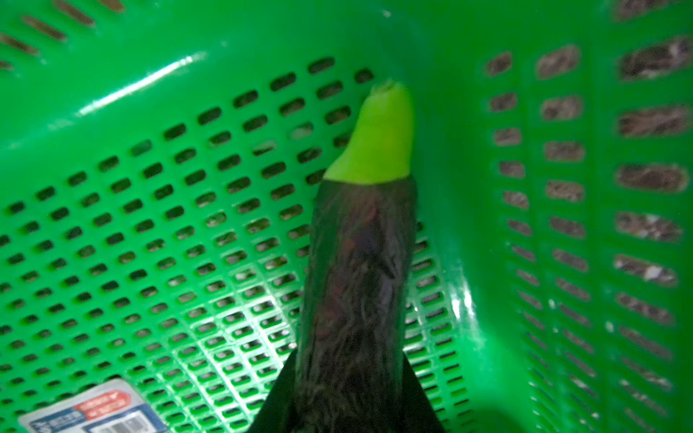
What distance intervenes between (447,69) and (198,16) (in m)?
0.07

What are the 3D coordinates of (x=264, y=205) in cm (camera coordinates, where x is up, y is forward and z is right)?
(0.6, 8.3, -2.7)

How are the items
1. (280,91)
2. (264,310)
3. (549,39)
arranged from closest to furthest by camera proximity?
(549,39)
(280,91)
(264,310)

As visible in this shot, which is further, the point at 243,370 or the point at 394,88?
the point at 243,370

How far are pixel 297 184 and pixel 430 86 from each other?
51mm

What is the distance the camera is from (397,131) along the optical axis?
63 millimetres

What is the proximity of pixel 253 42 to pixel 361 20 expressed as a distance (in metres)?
0.03

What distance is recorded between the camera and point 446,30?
0.07 meters

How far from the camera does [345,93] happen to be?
2.90 inches

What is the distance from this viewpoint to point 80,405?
0.337 feet

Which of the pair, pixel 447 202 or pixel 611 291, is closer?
pixel 611 291

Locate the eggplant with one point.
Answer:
(356, 280)

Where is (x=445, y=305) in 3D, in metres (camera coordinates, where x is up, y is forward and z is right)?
(-0.033, 0.103, 0.044)

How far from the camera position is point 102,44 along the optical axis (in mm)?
67

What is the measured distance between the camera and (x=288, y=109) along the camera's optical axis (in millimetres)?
76

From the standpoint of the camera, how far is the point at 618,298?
60 millimetres

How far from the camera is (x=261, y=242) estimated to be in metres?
0.09

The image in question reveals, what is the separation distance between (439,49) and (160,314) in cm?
12.8
